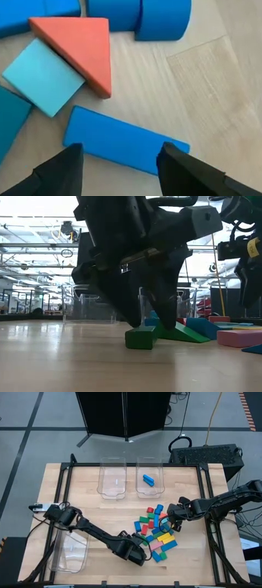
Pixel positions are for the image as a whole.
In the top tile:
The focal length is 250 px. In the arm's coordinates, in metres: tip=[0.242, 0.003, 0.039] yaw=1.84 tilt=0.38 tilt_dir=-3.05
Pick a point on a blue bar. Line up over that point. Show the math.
Blue bar: at (126, 141)
Going straight down, the gripper lands at: (113, 141)
Offset right in the picture ≈ 0.007 m
Offset up in the picture ≈ 0.000 m
Picture right, in the arm's axes = (cos(yaw), sin(yaw)) = (cos(1.84), sin(1.84)) = (-0.266, 0.964)
Picture up, in the arm's axes = (-sin(yaw), cos(yaw)) = (-0.964, -0.266)
Move = offset right · picture right + offset up · picture up = 0.007 · (-0.266, 0.964) + 0.000 · (-0.964, -0.266) = (-0.002, 0.007) m
Target = tip + move = (0.242, 0.003) + (-0.002, 0.007) = (0.240, 0.010) m
Distance to move = √((-0.002)² + 0.007²) = 0.007 m
Lined up before the move (within 0.02 m)? 0.007 < 0.02, so yes
